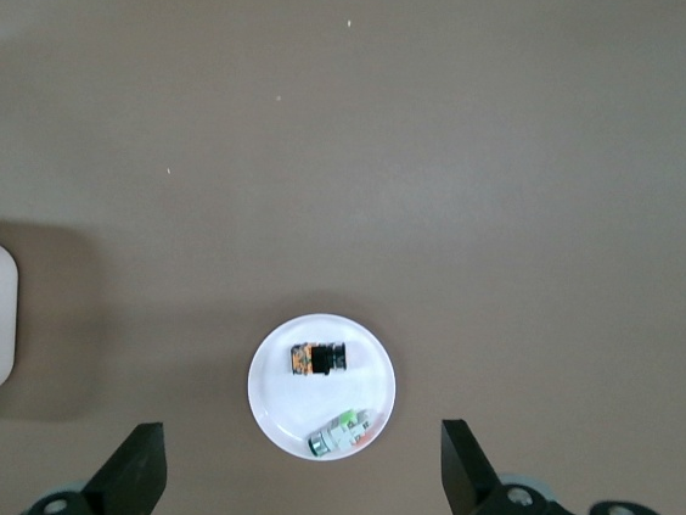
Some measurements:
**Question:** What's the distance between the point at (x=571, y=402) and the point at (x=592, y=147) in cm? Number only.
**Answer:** 32.2

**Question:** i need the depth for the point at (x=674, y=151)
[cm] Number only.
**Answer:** 58.9

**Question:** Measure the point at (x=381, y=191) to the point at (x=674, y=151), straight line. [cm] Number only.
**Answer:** 36.8

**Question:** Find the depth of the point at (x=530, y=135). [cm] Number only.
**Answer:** 59.1

